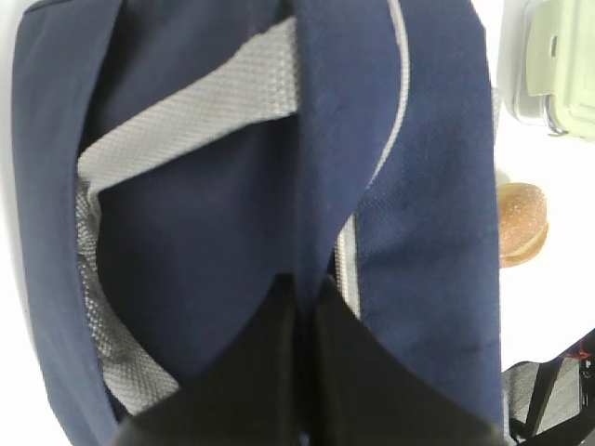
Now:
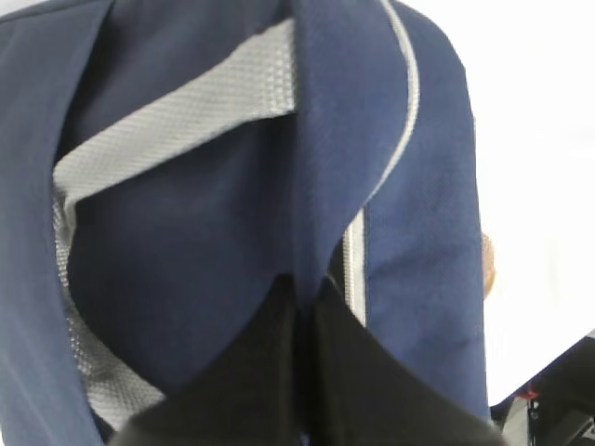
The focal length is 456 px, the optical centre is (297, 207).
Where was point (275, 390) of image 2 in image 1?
on the gripper
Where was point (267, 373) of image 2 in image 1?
on the gripper
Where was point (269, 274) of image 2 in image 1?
moved
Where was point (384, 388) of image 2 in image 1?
on the gripper
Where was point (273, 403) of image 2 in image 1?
on the gripper
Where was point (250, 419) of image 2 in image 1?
on the gripper
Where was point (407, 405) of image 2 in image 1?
on the gripper
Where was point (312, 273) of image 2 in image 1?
moved
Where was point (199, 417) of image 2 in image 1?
on the gripper
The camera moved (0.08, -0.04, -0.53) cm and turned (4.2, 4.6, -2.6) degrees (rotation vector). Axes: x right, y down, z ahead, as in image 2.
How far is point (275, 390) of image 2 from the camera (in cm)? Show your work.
Match in image 1: it moves with the camera, so can't triangulate
Depth by eye ~ 6.7 cm
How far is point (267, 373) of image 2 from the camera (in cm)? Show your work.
Match in image 1: it moves with the camera, so can't triangulate
Depth by eye ~ 7.3 cm
